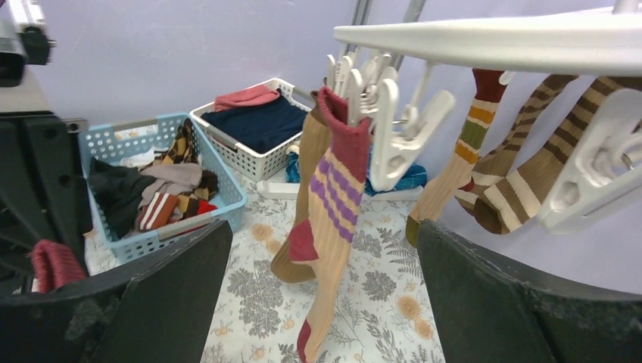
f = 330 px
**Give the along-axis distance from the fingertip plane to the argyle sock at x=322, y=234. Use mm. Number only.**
85

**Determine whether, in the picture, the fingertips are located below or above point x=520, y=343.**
above

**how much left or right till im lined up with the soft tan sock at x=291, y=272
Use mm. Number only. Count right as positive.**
-46

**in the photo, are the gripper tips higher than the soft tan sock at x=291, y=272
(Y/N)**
Y

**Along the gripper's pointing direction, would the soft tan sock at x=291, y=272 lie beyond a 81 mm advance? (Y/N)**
Y

